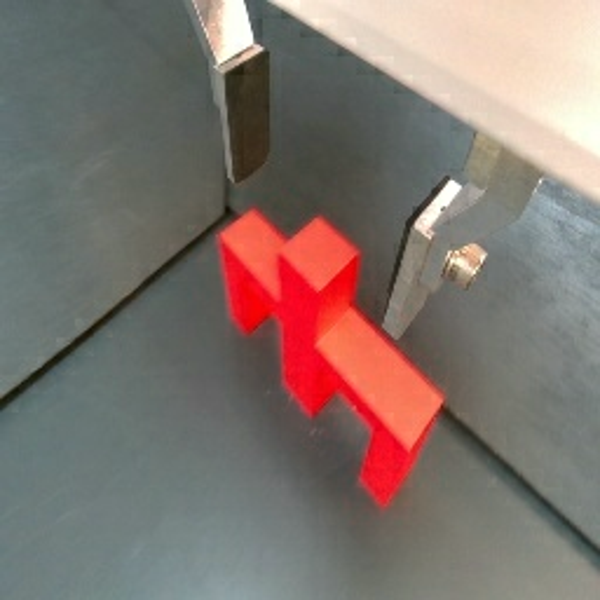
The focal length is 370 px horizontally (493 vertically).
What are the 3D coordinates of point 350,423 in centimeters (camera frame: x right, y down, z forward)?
(4.0, 6.3, 25.4)

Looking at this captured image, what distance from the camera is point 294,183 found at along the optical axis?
31.5cm

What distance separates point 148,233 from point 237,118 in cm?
18.4

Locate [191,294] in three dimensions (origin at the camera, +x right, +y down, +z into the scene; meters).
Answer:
(-0.086, -0.005, 0.311)

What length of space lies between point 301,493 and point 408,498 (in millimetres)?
68

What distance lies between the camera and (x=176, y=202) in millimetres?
324

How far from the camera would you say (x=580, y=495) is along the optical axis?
0.692 ft

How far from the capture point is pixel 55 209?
0.895ft

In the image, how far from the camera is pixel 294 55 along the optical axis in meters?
0.314

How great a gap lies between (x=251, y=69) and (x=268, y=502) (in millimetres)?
183

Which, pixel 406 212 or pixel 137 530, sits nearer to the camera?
pixel 137 530

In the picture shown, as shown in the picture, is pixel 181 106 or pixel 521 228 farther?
pixel 181 106

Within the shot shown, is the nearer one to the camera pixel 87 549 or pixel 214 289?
pixel 87 549

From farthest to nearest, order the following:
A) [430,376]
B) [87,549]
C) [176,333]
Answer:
[176,333], [430,376], [87,549]

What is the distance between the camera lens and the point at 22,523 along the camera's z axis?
0.223 metres

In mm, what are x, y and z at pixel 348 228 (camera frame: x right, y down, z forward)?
(43, -44, 290)

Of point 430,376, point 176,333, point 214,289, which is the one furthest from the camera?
point 214,289

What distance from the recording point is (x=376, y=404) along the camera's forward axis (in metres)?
0.186

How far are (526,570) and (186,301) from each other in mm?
270

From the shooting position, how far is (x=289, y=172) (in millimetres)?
317

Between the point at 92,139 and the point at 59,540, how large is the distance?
0.707ft

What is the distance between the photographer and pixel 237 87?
5.85 inches

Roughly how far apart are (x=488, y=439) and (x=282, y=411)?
0.447ft
